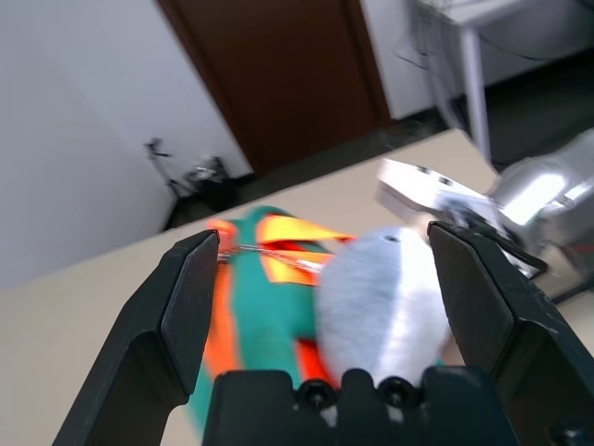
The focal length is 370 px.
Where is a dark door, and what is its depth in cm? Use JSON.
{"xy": [278, 75], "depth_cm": 206.3}
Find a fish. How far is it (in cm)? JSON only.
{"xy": [389, 298], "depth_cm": 16.0}
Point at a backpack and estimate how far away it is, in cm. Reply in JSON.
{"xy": [255, 315], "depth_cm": 18.2}
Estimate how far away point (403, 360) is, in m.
0.156
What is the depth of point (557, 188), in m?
0.246
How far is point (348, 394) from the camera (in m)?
0.062
